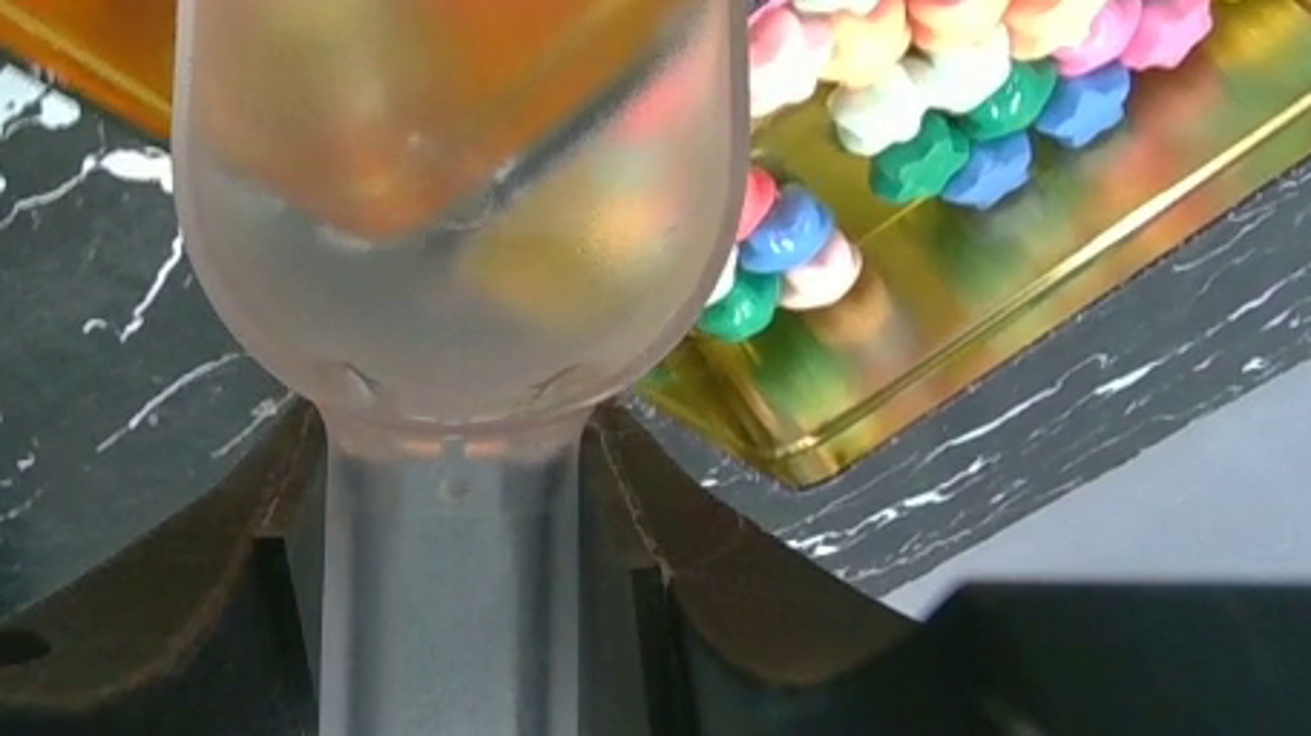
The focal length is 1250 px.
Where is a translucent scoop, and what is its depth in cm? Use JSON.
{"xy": [458, 64], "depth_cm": 11.1}
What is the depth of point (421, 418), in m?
0.11
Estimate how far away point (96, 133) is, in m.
0.21
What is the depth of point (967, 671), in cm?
3.5
